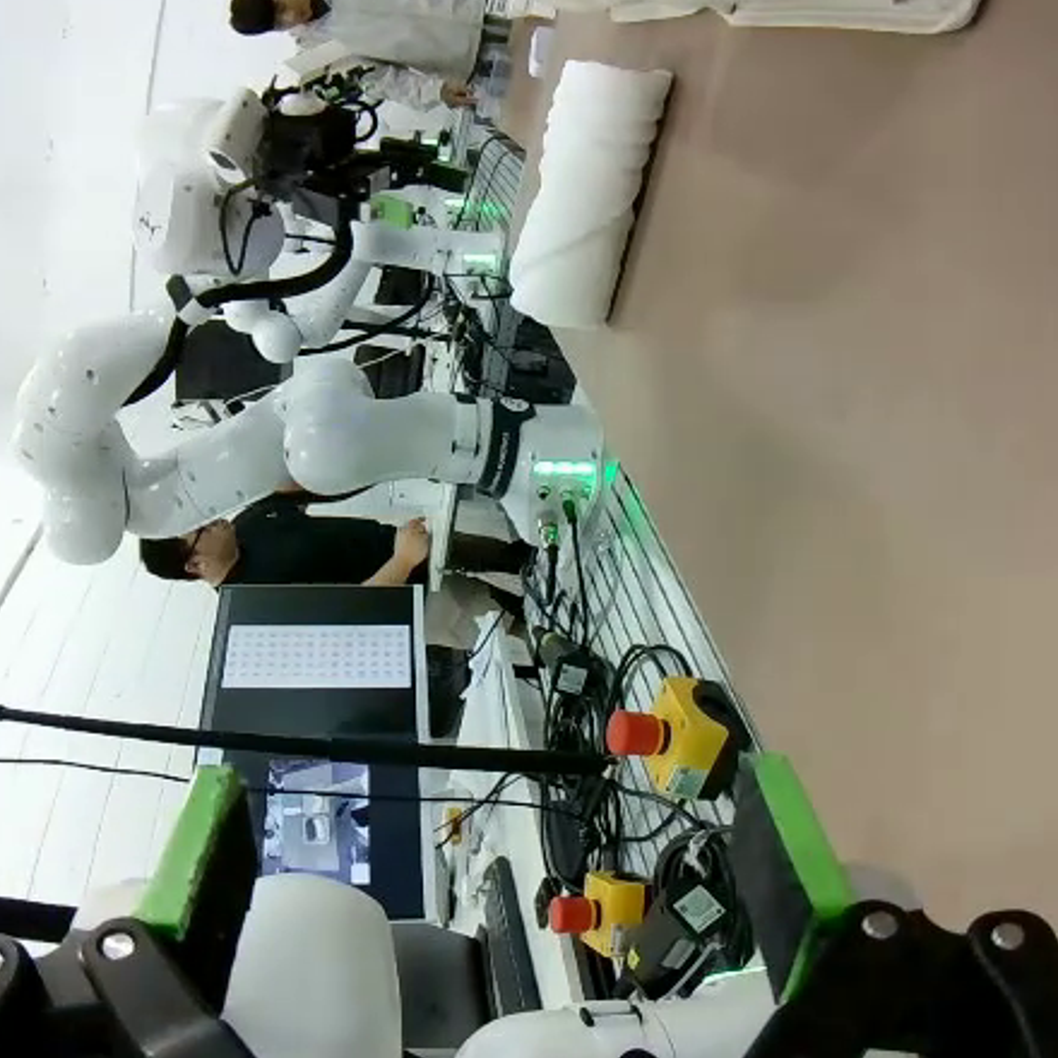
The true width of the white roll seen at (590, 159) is 8 centimetres.
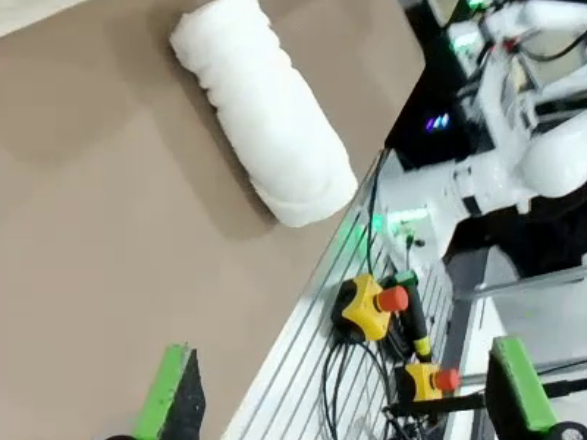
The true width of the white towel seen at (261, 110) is 8 centimetres.
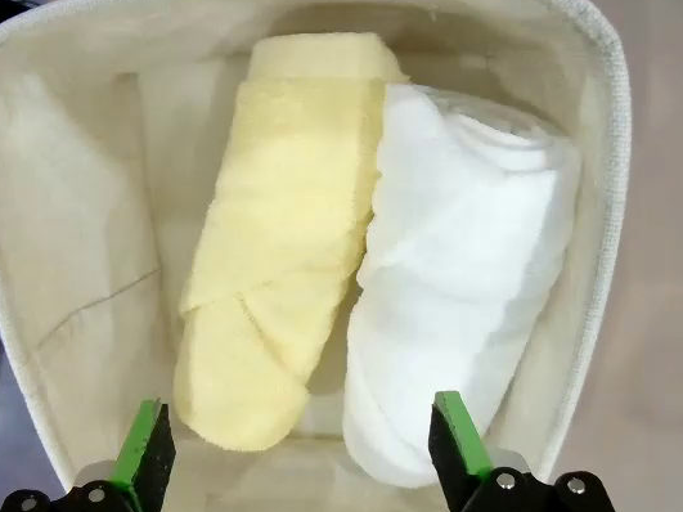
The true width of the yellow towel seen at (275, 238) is 7 centimetres.
